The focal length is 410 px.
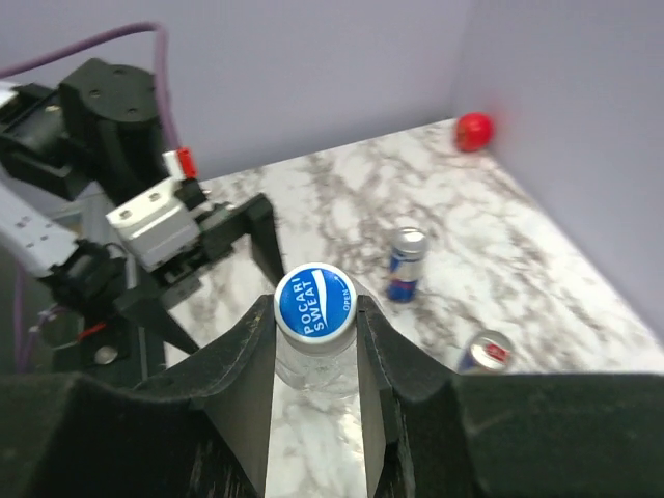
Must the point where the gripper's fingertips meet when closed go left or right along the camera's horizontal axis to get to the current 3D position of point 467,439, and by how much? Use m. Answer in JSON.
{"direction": "right", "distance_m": 0.016}

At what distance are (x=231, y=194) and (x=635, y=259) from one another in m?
0.71

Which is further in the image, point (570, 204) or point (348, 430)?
point (570, 204)

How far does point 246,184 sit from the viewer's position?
0.84 metres

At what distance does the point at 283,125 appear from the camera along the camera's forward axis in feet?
2.84

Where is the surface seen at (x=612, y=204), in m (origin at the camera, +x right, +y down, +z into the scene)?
(0.434, -0.072, 0.629)

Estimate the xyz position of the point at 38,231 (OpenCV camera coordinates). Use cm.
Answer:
(-37.7, -2.5, 51.3)

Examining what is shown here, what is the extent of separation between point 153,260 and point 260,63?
60.7 centimetres

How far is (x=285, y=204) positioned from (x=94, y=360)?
416mm

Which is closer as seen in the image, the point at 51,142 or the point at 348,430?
the point at 51,142

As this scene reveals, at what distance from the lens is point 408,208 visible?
0.79m

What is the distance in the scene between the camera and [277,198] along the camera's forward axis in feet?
2.67

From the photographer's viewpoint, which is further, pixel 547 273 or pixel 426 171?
pixel 426 171

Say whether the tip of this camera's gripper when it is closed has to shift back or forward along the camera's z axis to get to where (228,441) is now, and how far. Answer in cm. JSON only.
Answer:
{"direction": "back", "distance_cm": 7.6}

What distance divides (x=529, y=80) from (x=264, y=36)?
0.48m

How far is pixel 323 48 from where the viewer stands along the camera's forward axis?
2.525ft

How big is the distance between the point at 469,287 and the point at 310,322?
58.8 centimetres

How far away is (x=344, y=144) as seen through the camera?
910mm

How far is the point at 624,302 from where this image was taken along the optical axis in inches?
25.54

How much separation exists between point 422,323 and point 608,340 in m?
0.28

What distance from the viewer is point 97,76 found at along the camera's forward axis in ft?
0.92

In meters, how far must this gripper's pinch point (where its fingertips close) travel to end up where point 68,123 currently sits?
0.27

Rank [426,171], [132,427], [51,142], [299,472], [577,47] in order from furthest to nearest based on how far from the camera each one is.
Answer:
[426,171] > [577,47] > [299,472] > [51,142] > [132,427]

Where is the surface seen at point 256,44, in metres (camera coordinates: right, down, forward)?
(-0.139, -0.369, 0.722)

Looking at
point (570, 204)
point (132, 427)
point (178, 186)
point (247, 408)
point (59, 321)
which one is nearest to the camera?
point (132, 427)

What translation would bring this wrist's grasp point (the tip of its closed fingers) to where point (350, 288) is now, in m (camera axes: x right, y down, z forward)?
(0.011, -0.007, -0.012)

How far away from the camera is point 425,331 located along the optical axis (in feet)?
2.06
